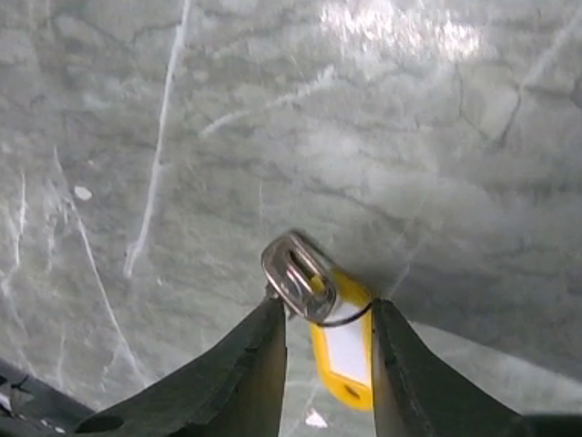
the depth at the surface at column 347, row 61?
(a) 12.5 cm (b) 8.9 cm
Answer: (a)
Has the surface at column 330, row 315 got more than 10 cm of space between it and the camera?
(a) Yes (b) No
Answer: (a)
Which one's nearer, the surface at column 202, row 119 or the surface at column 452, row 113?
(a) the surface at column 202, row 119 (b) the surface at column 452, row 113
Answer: (b)
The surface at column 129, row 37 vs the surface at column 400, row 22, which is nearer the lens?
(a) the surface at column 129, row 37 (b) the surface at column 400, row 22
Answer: (b)
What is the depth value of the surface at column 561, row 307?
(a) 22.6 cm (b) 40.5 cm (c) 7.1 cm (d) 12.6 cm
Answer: (d)
